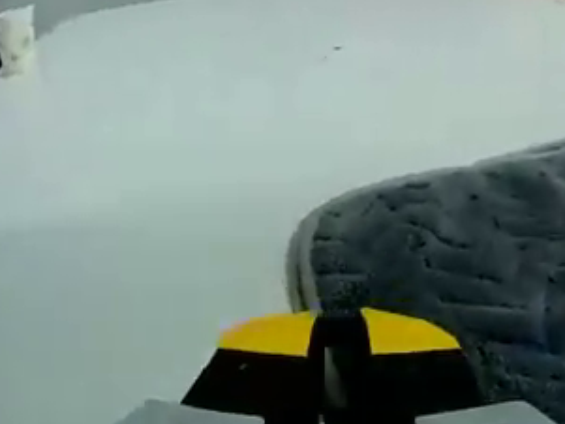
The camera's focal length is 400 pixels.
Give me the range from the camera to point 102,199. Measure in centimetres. 21.6 centimetres.
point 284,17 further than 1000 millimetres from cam No.
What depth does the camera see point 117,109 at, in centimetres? 31.6 centimetres.
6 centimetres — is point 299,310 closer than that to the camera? No.
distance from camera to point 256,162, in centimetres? 23.9 centimetres.
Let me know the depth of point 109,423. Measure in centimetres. 11.5 centimetres.
